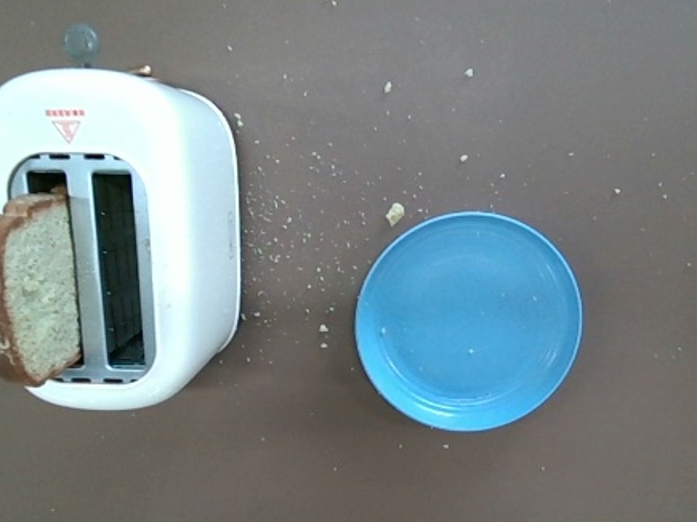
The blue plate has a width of 0.196 m.
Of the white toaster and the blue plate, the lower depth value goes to the white toaster.
